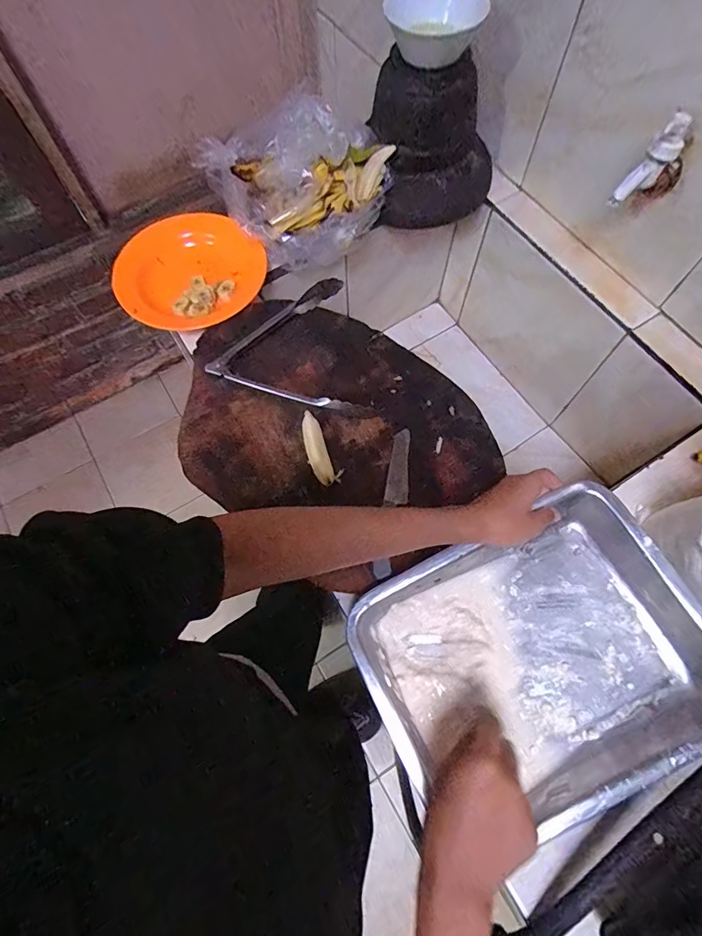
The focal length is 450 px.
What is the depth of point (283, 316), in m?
0.560
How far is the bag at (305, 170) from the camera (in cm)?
64.8
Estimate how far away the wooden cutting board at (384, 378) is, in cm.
54.4
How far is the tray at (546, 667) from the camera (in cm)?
42.5
